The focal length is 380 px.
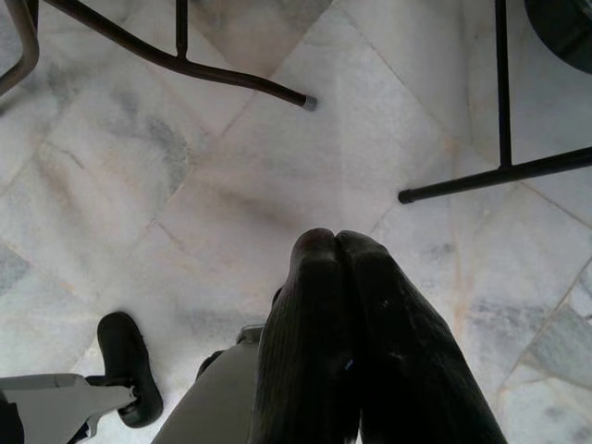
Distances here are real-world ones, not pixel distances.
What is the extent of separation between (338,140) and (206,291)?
35.4 cm

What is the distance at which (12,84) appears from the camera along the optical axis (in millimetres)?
599

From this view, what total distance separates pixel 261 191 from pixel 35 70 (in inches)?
19.96

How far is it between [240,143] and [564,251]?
1.944 ft

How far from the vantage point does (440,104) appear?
670mm

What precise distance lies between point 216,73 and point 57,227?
40.7cm

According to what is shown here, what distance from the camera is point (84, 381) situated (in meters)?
0.481

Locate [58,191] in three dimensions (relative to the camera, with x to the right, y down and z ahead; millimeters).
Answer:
(-439, -53, 684)

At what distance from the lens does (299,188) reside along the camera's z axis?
0.661 meters

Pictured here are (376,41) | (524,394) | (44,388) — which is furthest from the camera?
(376,41)

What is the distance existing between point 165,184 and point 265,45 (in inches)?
12.59

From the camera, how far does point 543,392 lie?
2.016ft

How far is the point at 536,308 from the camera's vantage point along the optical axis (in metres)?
0.628

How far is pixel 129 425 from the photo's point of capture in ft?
1.965

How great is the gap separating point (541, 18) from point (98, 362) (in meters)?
0.752

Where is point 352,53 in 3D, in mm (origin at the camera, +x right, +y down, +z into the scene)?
(105, -309, 690)

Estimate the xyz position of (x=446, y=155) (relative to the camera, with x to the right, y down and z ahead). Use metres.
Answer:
(0.265, -0.113, 0.658)

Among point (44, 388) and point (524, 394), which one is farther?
point (524, 394)

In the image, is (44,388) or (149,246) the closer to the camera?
(44,388)

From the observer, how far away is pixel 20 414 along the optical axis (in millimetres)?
371

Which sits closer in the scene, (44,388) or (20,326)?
(44,388)

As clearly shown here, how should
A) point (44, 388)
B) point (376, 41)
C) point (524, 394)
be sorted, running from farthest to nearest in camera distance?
point (376, 41) → point (524, 394) → point (44, 388)

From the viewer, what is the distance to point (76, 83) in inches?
27.91
